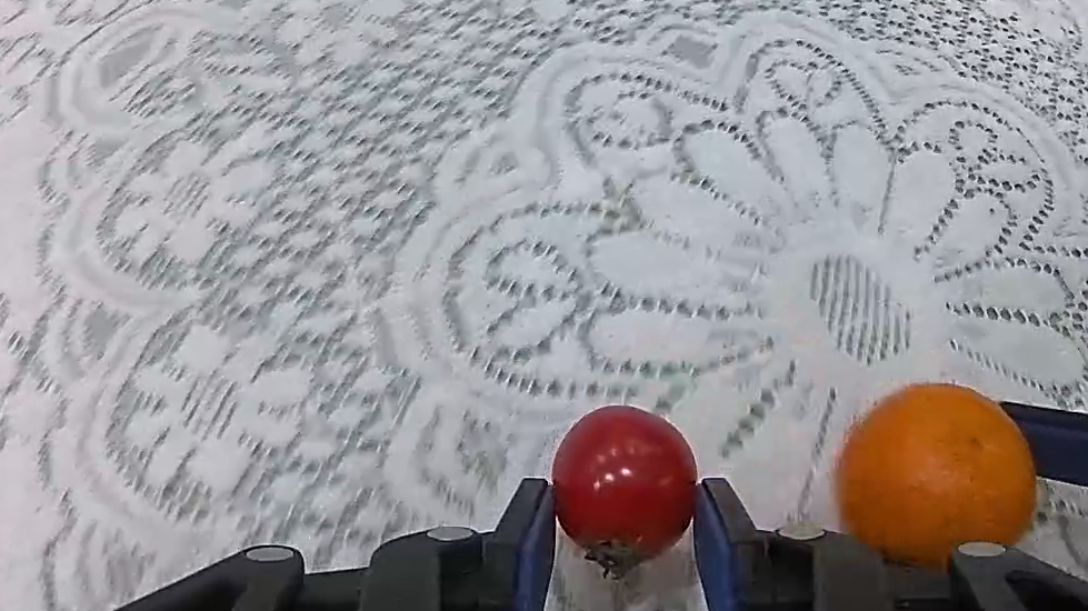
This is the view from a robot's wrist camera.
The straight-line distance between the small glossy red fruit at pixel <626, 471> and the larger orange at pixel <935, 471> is 64 mm.
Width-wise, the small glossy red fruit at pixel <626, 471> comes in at 29 mm.
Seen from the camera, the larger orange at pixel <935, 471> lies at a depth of 160 mm.
